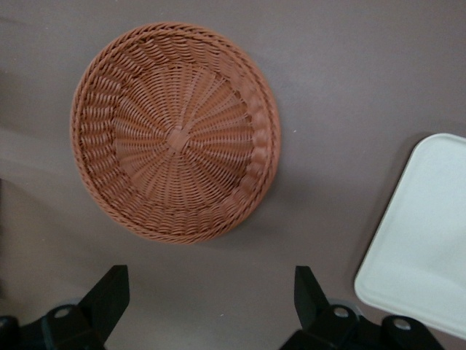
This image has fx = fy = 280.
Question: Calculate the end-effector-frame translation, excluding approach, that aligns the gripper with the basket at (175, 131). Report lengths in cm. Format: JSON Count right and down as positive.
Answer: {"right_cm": -7.5, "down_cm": -7.8}

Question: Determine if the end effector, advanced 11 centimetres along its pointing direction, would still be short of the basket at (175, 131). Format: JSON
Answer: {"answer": true}

